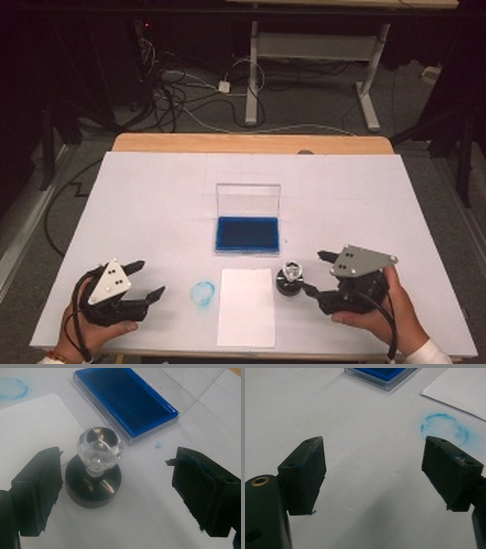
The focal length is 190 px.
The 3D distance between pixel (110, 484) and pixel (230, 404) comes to 268 millimetres.
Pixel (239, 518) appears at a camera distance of 73 millimetres.
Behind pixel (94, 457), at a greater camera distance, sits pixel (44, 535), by 23 millimetres.
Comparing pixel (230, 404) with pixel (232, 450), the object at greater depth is pixel (230, 404).
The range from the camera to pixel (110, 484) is 172 millimetres.
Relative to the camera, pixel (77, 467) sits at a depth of 170 millimetres.
